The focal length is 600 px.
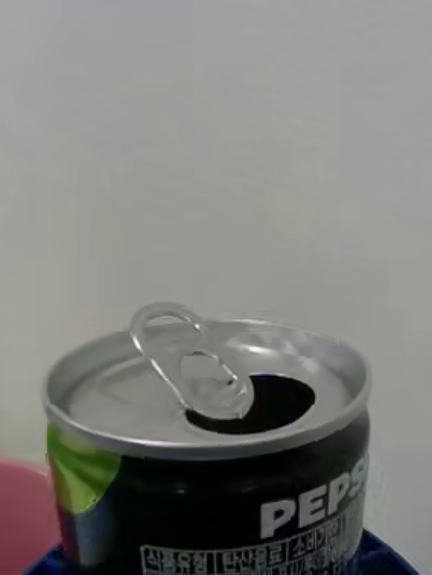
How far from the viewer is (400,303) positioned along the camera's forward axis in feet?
0.849

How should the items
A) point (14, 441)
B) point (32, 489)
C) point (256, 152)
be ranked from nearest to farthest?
point (256, 152) < point (32, 489) < point (14, 441)

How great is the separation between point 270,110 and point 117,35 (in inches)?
3.08

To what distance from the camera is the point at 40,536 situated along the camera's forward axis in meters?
0.305

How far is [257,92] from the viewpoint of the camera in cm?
26.2

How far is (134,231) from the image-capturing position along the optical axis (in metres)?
0.307

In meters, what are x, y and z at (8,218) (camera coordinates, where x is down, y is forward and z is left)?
(-0.038, 0.338, 0.116)

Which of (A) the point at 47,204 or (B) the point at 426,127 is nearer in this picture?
(B) the point at 426,127

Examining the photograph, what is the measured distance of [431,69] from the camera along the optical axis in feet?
0.758

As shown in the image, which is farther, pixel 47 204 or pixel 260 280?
pixel 47 204

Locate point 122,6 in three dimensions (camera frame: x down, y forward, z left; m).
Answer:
(-0.121, 0.275, 0.041)

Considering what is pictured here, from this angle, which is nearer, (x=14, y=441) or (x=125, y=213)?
(x=125, y=213)

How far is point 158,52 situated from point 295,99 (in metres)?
0.066

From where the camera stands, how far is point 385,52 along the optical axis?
0.236 meters

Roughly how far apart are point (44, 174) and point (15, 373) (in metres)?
0.130

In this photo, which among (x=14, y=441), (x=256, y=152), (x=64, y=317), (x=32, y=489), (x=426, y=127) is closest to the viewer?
(x=426, y=127)

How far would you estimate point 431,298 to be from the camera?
9.93 inches

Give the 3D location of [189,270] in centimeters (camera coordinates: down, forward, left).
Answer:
(-0.8, 30.0, 1.3)

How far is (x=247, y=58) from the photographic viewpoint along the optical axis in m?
0.260

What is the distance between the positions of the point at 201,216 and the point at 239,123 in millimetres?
46

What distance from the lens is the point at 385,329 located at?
26.5cm

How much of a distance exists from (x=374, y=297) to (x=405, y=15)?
0.108m

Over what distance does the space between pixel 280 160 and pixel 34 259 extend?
0.506 ft
